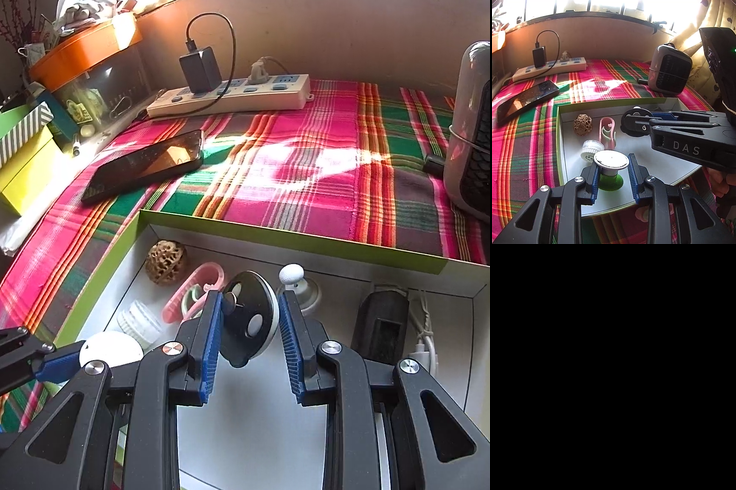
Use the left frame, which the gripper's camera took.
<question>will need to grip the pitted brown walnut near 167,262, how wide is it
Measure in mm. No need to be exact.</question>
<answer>26mm, roughly.</answer>
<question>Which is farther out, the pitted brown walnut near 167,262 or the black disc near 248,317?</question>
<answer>The more distant is the pitted brown walnut.</answer>
